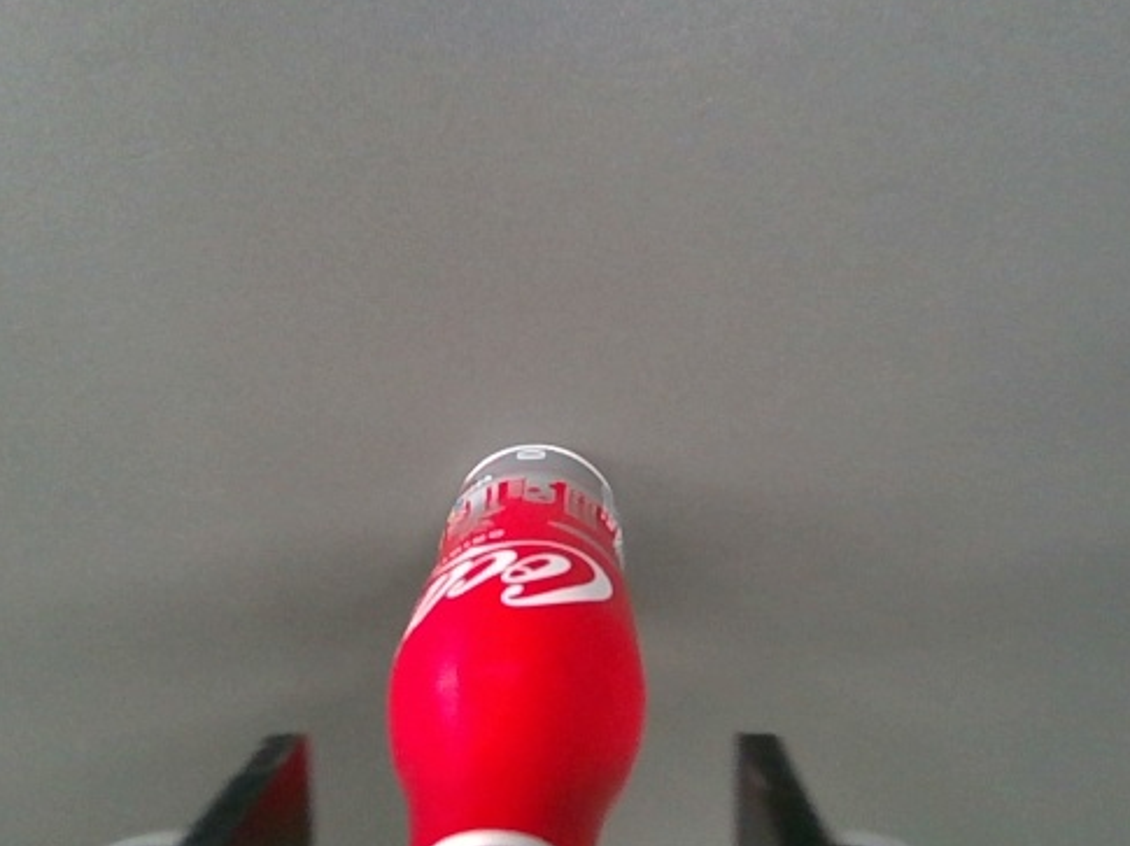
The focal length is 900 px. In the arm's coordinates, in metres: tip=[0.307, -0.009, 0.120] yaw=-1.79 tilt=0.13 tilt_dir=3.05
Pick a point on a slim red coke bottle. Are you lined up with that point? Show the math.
Slim red coke bottle: at (518, 681)
Spot straight below the gripper: (511, 763)
Gap right in the picture ≈ 0.002 m
Gap up in the picture ≈ 0.013 m
Picture right, in the arm's axes = (cos(yaw), sin(yaw)) = (cos(-1.79), sin(-1.79)) = (-0.217, -0.976)
Picture up, in the arm's axes = (-sin(yaw), cos(yaw)) = (0.976, -0.217)
Move = gap right * picture right + gap up * picture up = 0.002 * (-0.217, -0.976) + 0.013 * (0.976, -0.217) = (0.012, -0.005) m
Goal = tip + move = (0.307, -0.009) + (0.012, -0.005) = (0.319, -0.014) m
Length of the move = sqrt(0.012^2 + (-0.005)^2) = 0.013 m
Lined up (within 0.02 m)? 0.013 < 0.02, so yes
